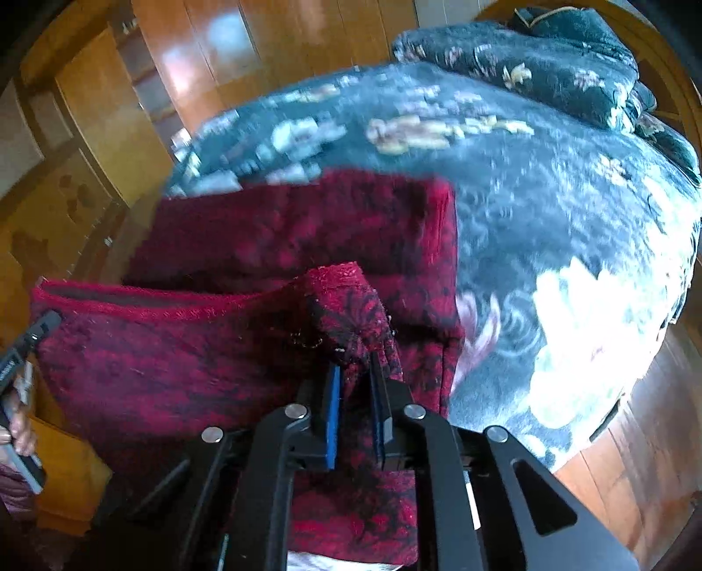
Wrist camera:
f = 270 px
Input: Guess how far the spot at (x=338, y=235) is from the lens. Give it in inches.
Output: 8.4in
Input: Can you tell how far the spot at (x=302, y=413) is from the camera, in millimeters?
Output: 74mm
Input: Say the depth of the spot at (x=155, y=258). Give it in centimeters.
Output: 24.7cm
